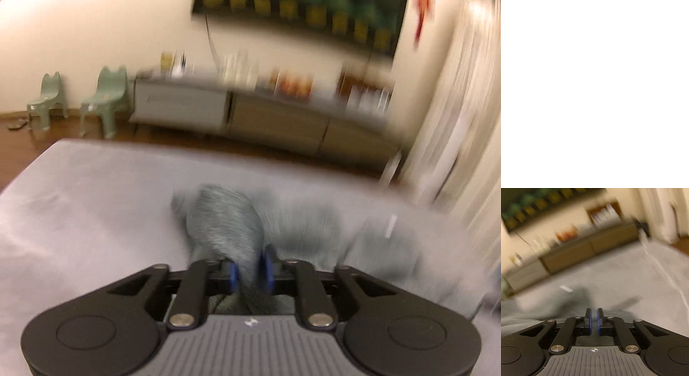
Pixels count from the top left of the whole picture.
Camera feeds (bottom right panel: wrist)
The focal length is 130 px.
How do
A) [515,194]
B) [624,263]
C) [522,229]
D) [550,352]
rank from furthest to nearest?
[522,229], [515,194], [624,263], [550,352]

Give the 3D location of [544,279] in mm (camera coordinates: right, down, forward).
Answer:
(-615, -37, 1481)

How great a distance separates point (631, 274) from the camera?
0.360 metres

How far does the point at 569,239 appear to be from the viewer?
4.299ft

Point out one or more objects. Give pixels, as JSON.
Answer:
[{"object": "shorts", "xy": [508, 320]}]

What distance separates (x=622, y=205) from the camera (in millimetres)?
1465

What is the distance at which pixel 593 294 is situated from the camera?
0.349 m

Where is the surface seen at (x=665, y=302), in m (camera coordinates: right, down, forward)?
(0.141, 0.041, 0.226)

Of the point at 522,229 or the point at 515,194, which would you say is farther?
the point at 522,229

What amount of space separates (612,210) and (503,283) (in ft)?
6.123

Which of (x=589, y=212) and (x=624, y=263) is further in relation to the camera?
(x=589, y=212)

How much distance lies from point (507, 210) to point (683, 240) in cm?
233.0

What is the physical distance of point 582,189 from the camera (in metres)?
1.235

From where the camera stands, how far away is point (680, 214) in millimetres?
1141

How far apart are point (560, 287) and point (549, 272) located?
1.075 metres

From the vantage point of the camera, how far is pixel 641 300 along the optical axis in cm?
26.4

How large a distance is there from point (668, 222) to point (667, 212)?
0.128 meters

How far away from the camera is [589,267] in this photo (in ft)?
1.644
